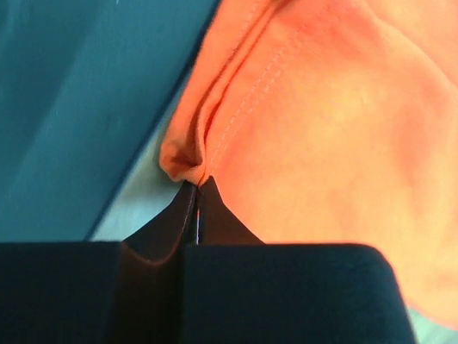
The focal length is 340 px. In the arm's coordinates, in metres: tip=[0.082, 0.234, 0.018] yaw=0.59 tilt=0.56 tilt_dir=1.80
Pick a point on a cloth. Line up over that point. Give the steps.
Cloth: at (332, 107)
Spot straight below the gripper: (200, 182)
Error right in the image ~ 0.059 m
Error up in the image ~ 0.030 m
Image right, in the arm's axes = (cos(yaw), sin(yaw)) = (cos(0.59), sin(0.59)) = (0.831, 0.556)
Image up, in the arm's axes = (-sin(yaw), cos(yaw)) = (-0.556, 0.831)
Move = error right * image right + error up * image up = 0.059 * (0.831, 0.556) + 0.030 * (-0.556, 0.831) = (0.032, 0.058) m
Goal = tip + move = (0.082, 0.234) + (0.032, 0.058) = (0.114, 0.292) m
Distance to move = sqrt(0.032**2 + 0.058**2) = 0.066 m
Lined up already (within 0.02 m)? 0.066 >= 0.02, so no
